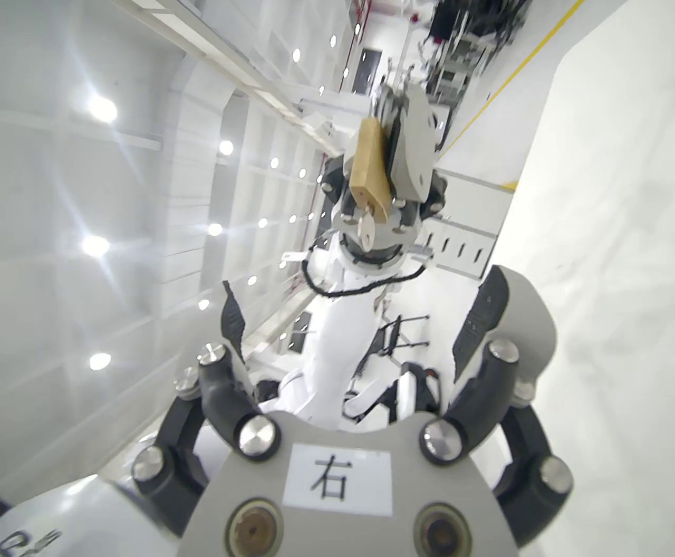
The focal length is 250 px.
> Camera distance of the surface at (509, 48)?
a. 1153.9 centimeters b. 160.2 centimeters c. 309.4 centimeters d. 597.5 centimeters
c
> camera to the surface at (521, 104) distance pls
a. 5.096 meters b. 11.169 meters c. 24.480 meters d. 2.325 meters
d
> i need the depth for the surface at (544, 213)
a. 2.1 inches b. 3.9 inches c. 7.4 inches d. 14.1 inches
d
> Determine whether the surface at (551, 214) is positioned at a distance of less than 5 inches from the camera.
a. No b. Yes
a
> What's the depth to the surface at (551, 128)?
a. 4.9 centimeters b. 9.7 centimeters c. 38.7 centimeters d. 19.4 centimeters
c
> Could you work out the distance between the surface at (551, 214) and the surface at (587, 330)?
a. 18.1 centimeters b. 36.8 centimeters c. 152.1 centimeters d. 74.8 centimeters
a
